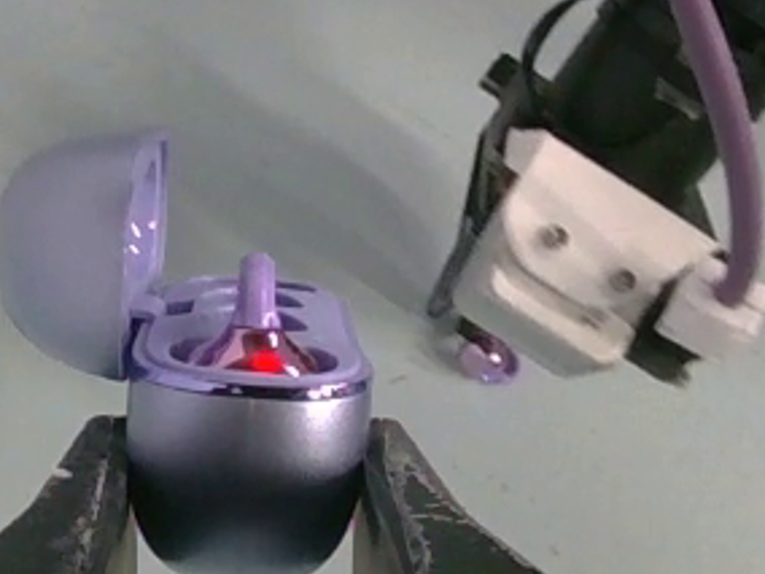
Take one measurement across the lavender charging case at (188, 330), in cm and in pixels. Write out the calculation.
True span ≈ 5.3 cm
Endpoints: (75, 144), (327, 559)
Span in pixels = √((327 - 75)² + (559 - 144)²) = 486 px
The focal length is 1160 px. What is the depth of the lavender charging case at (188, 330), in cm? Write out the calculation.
Distance from the camera = focal length · true span / span in pixels = 1160 · 5.3 / 486 = 12.7 cm
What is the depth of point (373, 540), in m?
0.110
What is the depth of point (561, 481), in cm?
43.4
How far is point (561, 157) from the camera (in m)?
0.288
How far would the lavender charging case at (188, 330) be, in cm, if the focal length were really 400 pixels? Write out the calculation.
Distance from the camera = focal length · true span / span in pixels = 400 · 5.3 / 486 = 4.4 cm
